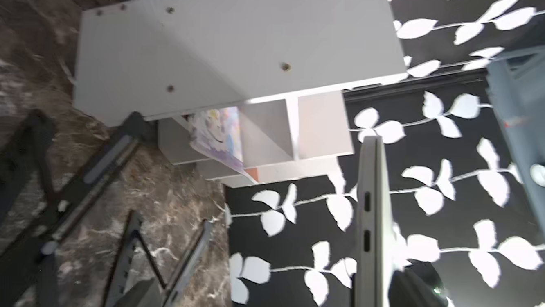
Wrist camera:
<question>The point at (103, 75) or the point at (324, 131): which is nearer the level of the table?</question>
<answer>the point at (103, 75)</answer>
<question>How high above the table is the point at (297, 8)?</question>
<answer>approx. 263mm</answer>
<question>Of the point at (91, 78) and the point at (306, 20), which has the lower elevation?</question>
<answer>the point at (91, 78)</answer>
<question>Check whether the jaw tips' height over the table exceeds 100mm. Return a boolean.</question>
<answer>true</answer>
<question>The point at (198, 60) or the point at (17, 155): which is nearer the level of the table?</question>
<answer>the point at (17, 155)</answer>
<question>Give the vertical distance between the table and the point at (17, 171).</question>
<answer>approx. 0mm</answer>
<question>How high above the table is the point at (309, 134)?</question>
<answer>approx. 277mm</answer>
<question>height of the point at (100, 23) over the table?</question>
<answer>approx. 29mm</answer>
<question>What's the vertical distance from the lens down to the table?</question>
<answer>approx. 236mm</answer>
